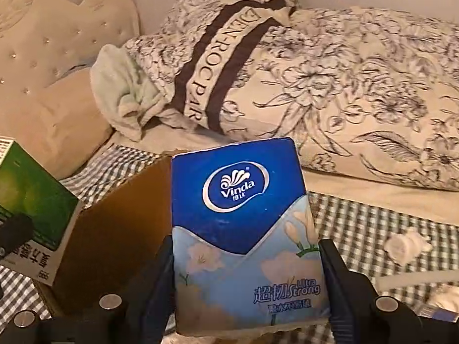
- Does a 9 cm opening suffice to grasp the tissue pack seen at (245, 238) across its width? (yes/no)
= Yes.
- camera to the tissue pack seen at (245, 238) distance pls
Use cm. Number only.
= 10.3
